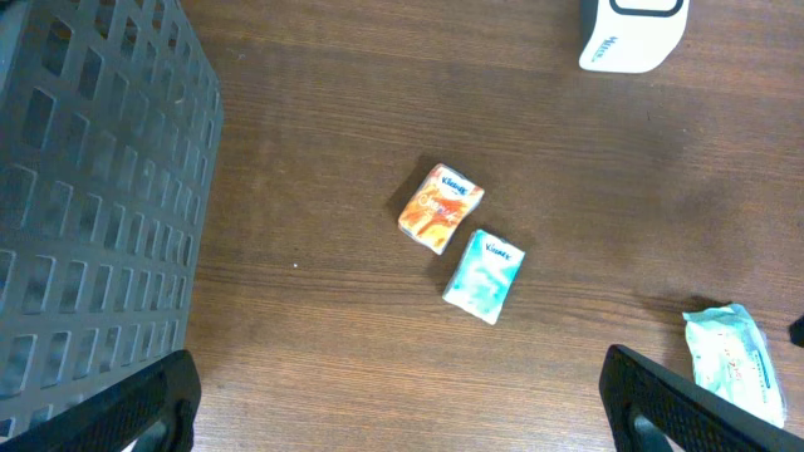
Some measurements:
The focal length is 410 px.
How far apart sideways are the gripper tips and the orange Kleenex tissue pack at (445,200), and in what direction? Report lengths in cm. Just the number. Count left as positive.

-4.1

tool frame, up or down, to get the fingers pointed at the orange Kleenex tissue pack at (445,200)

down

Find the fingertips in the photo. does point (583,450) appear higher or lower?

lower

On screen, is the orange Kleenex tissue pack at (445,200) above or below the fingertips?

above

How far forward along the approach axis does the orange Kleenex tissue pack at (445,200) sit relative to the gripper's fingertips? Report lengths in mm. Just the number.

299

